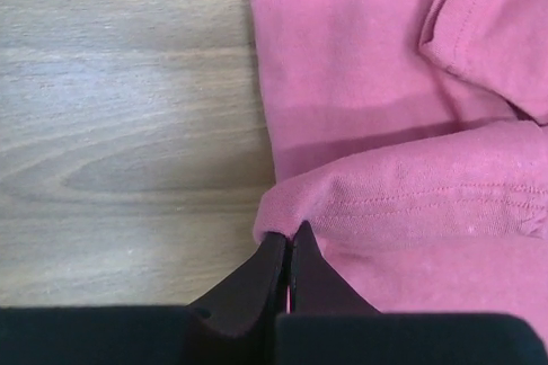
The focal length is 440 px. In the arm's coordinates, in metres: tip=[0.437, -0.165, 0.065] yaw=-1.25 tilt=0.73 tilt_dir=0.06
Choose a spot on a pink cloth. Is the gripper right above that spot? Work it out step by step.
Pink cloth: at (463, 56)
Going straight down, the gripper lands at: (272, 199)
Error right in the picture ~ 0.076 m
Error up in the picture ~ 0.061 m
Picture right, in the arm's axes = (cos(yaw), sin(yaw)) = (cos(-1.25), sin(-1.25)) = (0.315, -0.949)
Picture up, in the arm's axes = (-sin(yaw), cos(yaw)) = (0.949, 0.315)
Move = error right * picture right + error up * picture up = 0.076 * (0.315, -0.949) + 0.061 * (0.949, 0.315) = (0.082, -0.053) m
Goal = tip + move = (0.437, -0.165) + (0.082, -0.053) = (0.519, -0.218) m
Length of the move = sqrt(0.082**2 + (-0.053)**2) = 0.098 m
Lined up (within 0.02 m)? 0.098 >= 0.02, so no
